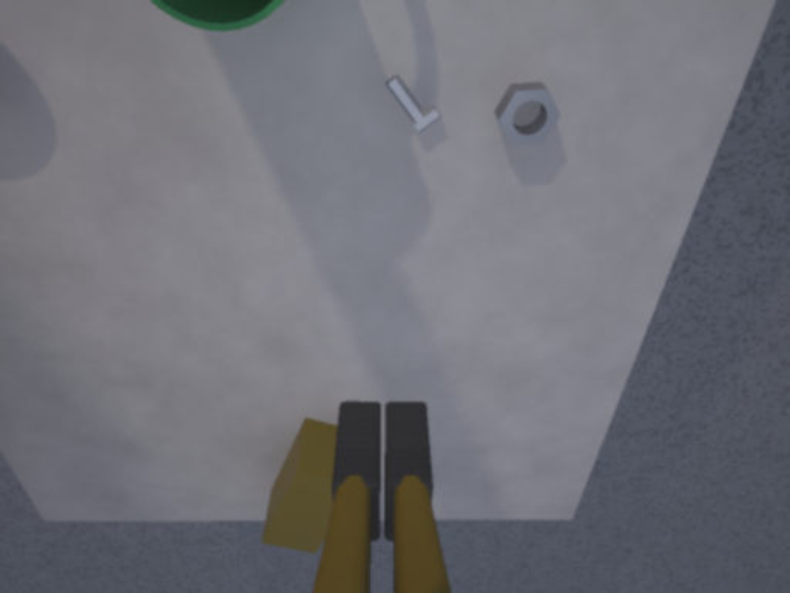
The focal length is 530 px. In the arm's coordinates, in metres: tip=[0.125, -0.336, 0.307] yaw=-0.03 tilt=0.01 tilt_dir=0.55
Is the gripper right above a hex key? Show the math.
Hex key: at (412, 104)
Where the gripper would land: (380, 97)
Error right in the image ≈ 0.019 m
Error up in the image ≈ 0.000 m
Image right, in the arm's axes = (cos(yaw), sin(yaw)) = (cos(-0.03), sin(-0.03)) = (1.000, -0.030)
Image up, in the arm's axes = (-sin(yaw), cos(yaw)) = (0.030, 1.000)
Move = error right · image right + error up · image up = 0.019 · (1.000, -0.030) + 0.000 · (0.030, 1.000) = (0.019, -0.001) m
New position = tip + move = (0.125, -0.336) + (0.019, -0.001) = (0.144, -0.337) m
Length of the move = √(0.019² + (-0.001)²) = 0.019 m
Lined up (within 0.02 m)? 0.019 < 0.02, so yes
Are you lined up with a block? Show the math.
Block: at (303, 490)
Where the gripper would land: (380, 97)
Error right in the image ≈ -0.066 m
Error up in the image ≈ -0.312 m
Image right, in the arm's axes = (cos(yaw), sin(yaw)) = (cos(-0.03), sin(-0.03)) = (1.000, -0.030)
Image up, in the arm's axes = (-sin(yaw), cos(yaw)) = (0.030, 1.000)
Move = error right · image right + error up · image up = -0.066 · (1.000, -0.030) + (-0.312) · (0.030, 1.000) = (-0.075, -0.310) m
New position = tip + move = (0.125, -0.336) + (-0.075, -0.310) = (0.050, -0.646) m
Length of the move = √((-0.075)² + (-0.310)²) = 0.319 m
Lined up (within 0.02 m)? 0.319 ≥ 0.02, so no
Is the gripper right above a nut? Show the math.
Nut: at (534, 127)
Where the gripper would land: (380, 97)
Error right in the image ≈ 0.095 m
Error up in the image ≈ -0.014 m
Image right, in the arm's axes = (cos(yaw), sin(yaw)) = (cos(-0.03), sin(-0.03)) = (1.000, -0.030)
Image up, in the arm's axes = (-sin(yaw), cos(yaw)) = (0.030, 1.000)
Move = error right · image right + error up · image up = 0.095 · (1.000, -0.030) + (-0.014) · (0.030, 1.000) = (0.095, -0.017) m
New position = tip + move = (0.125, -0.336) + (0.095, -0.017) = (0.220, -0.353) m
Length of the move = √(0.095² + (-0.017)²) = 0.097 m
Lined up (within 0.02 m)? 0.097 ≥ 0.02, so no
